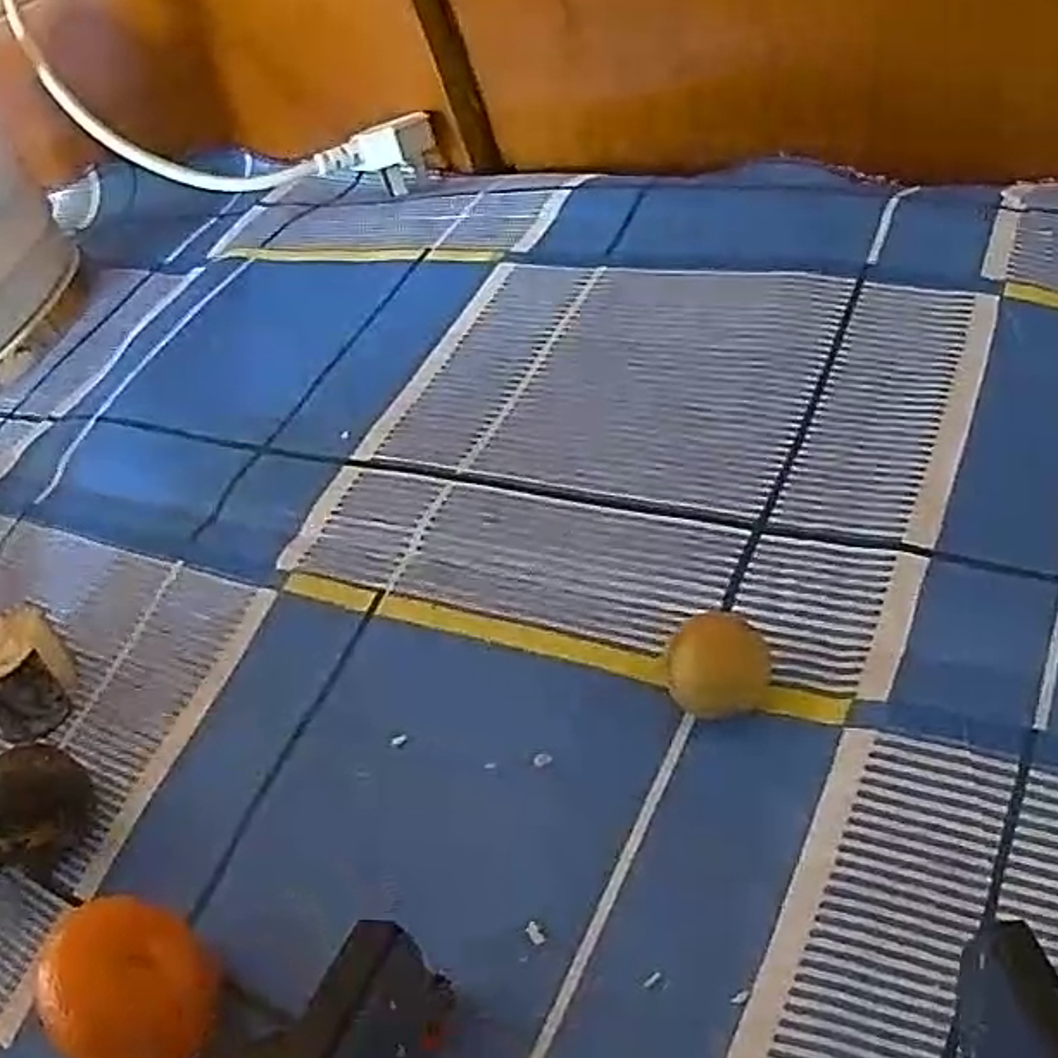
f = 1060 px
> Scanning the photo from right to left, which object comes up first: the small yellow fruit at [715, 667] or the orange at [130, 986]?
the small yellow fruit
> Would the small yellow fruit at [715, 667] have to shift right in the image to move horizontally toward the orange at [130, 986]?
no
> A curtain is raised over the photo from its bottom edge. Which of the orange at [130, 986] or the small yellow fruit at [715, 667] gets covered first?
the orange
